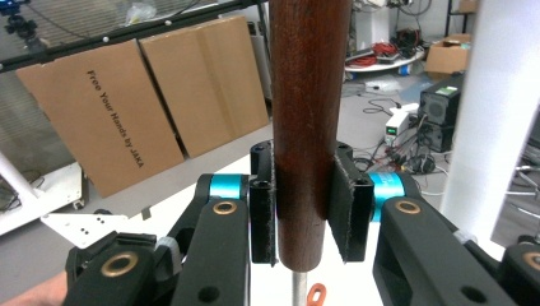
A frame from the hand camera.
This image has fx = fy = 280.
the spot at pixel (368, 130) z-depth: 2.06 metres.
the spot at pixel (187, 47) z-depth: 1.88 metres.
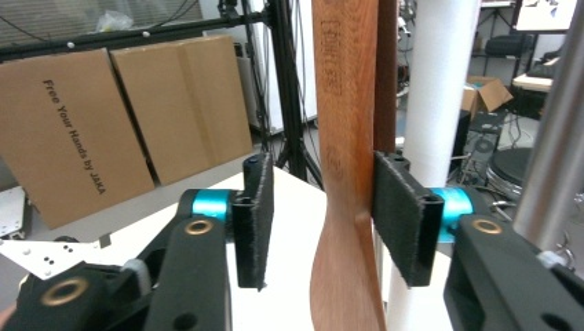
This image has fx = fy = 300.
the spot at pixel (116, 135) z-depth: 1.85 metres.
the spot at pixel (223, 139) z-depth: 2.26 metres.
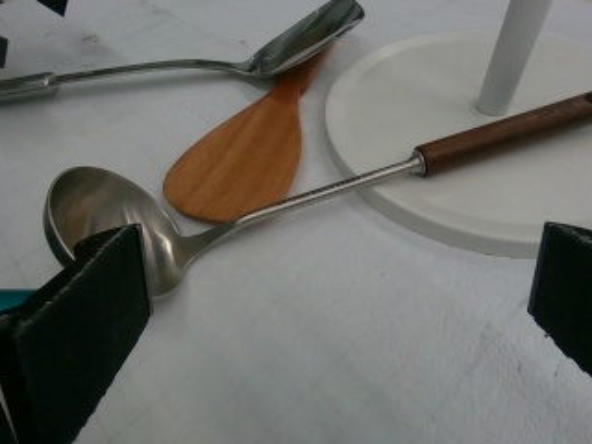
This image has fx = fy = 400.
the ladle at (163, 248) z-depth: 0.20 metres.
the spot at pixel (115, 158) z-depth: 0.26 metres.
